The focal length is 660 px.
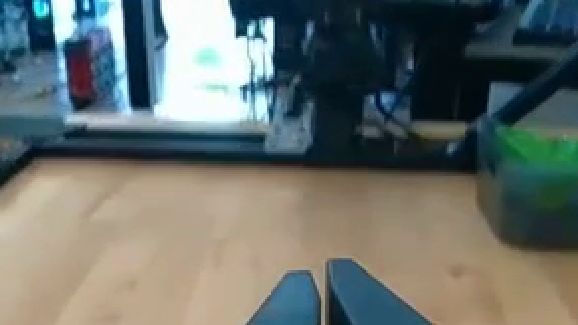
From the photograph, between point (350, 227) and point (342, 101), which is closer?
point (350, 227)

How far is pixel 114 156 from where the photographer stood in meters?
0.785

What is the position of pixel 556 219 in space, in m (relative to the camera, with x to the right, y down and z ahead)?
(0.225, 0.049, 0.568)

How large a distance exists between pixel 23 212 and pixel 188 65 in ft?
12.741

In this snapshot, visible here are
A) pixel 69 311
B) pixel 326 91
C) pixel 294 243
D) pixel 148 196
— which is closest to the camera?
pixel 69 311

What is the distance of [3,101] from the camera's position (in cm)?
420.6

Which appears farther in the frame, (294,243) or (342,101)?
(342,101)

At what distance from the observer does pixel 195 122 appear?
88.6 centimetres

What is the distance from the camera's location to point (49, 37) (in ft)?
16.377

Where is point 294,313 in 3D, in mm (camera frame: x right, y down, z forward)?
(0, 20, 86)

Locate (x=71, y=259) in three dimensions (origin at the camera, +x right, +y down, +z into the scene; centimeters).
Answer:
(-19.0, 8.5, 55.5)

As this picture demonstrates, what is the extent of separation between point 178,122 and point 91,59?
341.7 cm

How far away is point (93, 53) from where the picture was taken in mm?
4104

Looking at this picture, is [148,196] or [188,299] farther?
[148,196]

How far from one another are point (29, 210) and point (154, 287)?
0.697 feet

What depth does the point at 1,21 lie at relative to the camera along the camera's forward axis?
4855 mm

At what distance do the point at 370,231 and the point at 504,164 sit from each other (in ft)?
0.428

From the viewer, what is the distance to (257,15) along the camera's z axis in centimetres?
57.2

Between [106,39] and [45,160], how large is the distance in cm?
360.7

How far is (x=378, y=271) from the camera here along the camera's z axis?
21.45 inches

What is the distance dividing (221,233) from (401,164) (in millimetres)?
250

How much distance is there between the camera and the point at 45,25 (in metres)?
4.928

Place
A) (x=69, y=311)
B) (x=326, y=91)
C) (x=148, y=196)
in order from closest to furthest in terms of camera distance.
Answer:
(x=69, y=311)
(x=148, y=196)
(x=326, y=91)
